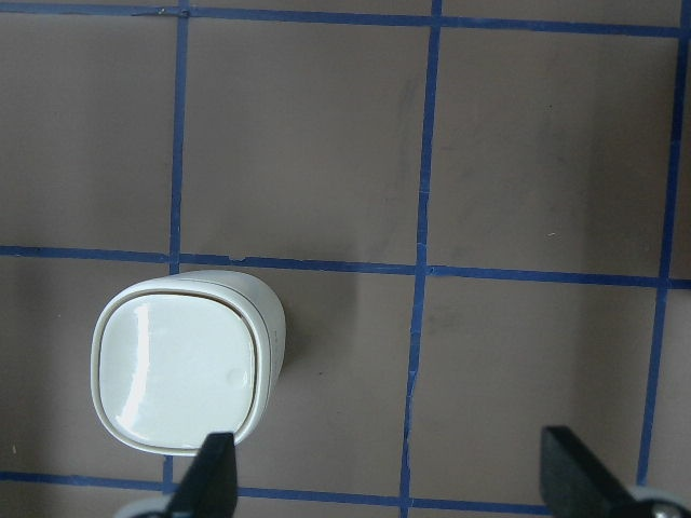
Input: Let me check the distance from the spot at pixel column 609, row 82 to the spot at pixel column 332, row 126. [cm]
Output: Estimated: 26.7 cm.
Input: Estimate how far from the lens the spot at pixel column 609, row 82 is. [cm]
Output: Maybe 47.3 cm.
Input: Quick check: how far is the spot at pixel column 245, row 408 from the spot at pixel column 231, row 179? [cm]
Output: Estimated: 22.7 cm.
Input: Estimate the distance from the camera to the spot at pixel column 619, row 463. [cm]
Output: Estimated at 50.1 cm.
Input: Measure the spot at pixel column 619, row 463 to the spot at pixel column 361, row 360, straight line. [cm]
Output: It's about 28.1 cm.
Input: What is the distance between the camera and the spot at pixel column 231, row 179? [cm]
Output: 48.9 cm.
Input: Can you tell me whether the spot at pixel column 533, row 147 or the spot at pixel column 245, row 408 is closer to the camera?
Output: The spot at pixel column 245, row 408, by the look of it.
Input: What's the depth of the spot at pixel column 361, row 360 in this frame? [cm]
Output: Its depth is about 50.0 cm.
